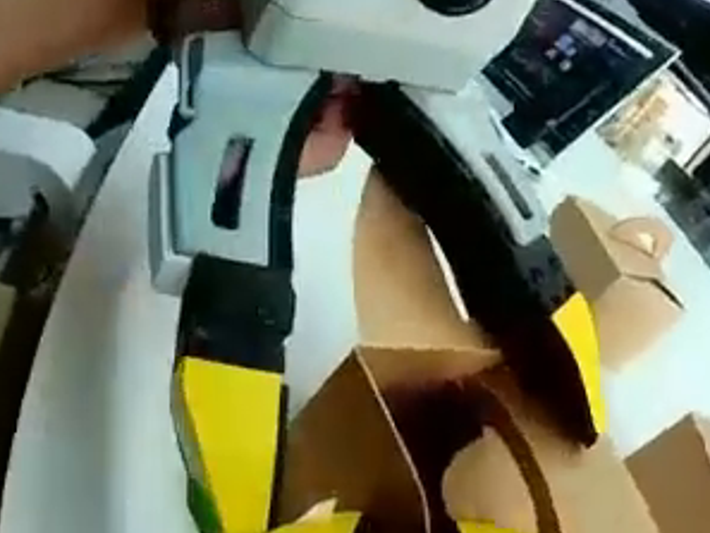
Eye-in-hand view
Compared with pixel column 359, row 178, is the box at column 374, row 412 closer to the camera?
Yes.
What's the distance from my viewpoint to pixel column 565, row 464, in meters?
0.136 m.
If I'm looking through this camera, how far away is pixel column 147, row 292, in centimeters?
21.1 cm.
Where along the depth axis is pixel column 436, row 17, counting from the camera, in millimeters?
117 mm.
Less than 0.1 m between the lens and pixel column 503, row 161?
No.
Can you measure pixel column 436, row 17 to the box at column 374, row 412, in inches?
4.0 in.
